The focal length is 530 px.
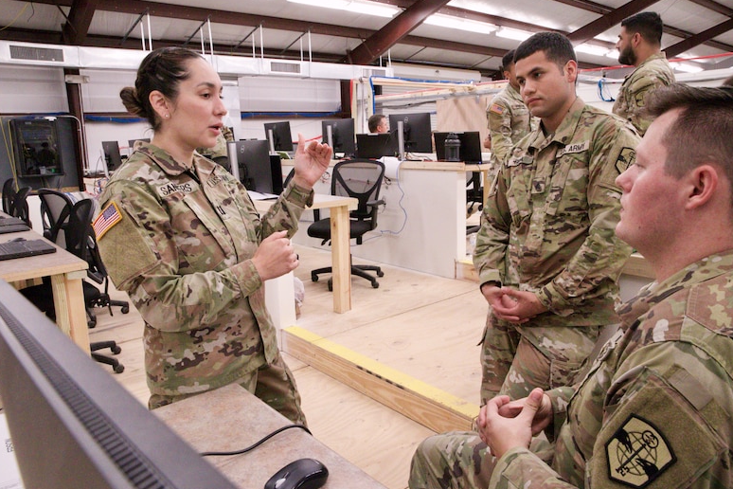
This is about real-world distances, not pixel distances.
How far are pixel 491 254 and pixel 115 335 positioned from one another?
2749mm

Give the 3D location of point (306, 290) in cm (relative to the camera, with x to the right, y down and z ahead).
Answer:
(-49, 37, 428)

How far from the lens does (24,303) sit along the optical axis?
0.52m

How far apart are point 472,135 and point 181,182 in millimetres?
4075

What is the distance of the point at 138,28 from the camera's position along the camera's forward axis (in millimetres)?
8997

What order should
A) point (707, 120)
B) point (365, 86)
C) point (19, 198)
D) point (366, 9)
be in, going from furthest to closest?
point (366, 9)
point (365, 86)
point (19, 198)
point (707, 120)

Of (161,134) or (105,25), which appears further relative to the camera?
(105,25)

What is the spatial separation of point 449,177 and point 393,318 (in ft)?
4.39

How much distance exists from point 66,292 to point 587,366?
2.05 meters

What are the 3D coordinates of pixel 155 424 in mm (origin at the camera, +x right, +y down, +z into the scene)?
(-127, 108, 319)

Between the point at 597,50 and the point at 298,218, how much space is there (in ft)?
46.9

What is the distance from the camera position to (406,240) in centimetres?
475

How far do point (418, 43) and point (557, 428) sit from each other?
11627 mm

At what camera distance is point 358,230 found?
14.1ft

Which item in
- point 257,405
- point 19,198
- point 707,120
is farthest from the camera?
point 19,198

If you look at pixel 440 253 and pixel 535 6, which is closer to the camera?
pixel 440 253

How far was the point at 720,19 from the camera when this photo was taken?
12664 millimetres

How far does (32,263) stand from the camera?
2227mm

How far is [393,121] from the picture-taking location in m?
5.77

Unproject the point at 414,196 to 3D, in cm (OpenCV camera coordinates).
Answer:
(41, -41, 458)

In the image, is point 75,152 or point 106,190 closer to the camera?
point 106,190

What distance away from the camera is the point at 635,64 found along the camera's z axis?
3086 mm

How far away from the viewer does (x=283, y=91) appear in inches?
457
